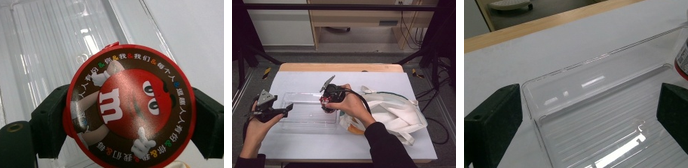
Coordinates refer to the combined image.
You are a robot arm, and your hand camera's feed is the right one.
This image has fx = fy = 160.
Question: Report the depth value at the spot at pixel (575, 86). Round it.
Answer: About 27cm from the camera.

Question: Report the depth value at the spot at pixel (634, 53). Round it.
Answer: About 25cm from the camera.

Question: Report the depth value at the spot at pixel (628, 159). Round it.
Answer: About 20cm from the camera.

Question: Report the depth value at the spot at pixel (474, 118). Round it.
Answer: About 6cm from the camera.

Question: Report the depth value at the spot at pixel (558, 7). Round it.
Answer: About 176cm from the camera.

Question: Report the depth value at the spot at pixel (681, 163). Round it.
Answer: About 19cm from the camera.

Question: dist the spot at pixel (634, 53) to the spot at pixel (558, 7)? Round it.
Answer: ~173cm

Question: Tell me the distance from the camera to the spot at pixel (480, 63). Round it.
Answer: Depth: 32cm.

